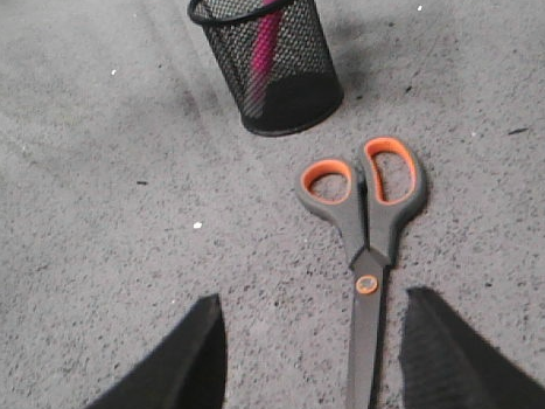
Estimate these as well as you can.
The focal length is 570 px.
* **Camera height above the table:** 22.8 cm
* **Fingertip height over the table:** 13.1 cm
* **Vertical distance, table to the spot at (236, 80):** 4.2 cm
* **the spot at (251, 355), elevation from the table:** 0.0 cm
